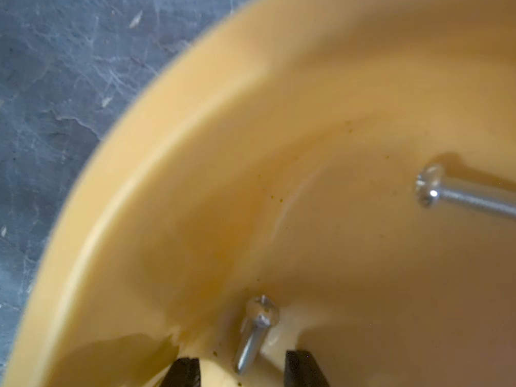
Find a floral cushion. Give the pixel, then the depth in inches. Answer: I can't see the floral cushion here.
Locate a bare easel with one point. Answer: I don't see a bare easel.
